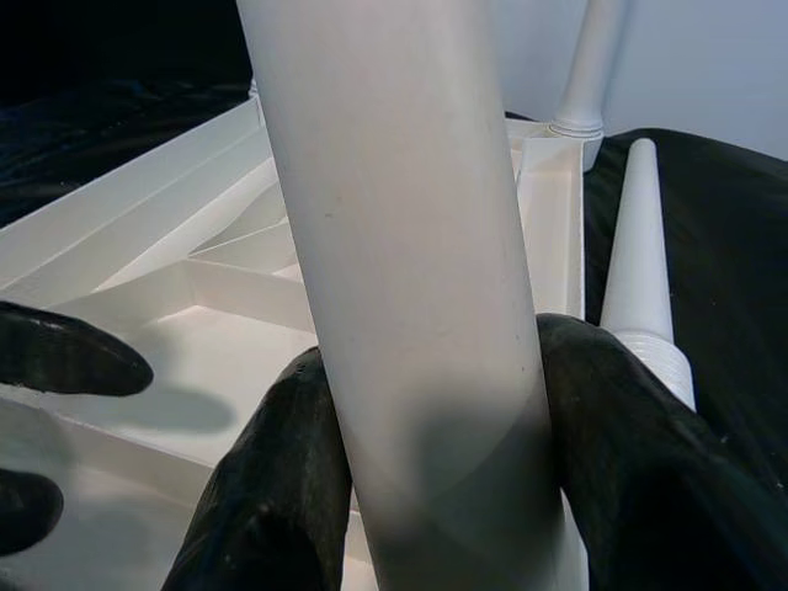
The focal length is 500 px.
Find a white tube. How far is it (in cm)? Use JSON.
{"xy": [384, 110], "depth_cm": 6.4}
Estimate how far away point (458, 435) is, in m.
0.069
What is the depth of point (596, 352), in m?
0.071
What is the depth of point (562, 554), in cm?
7.7
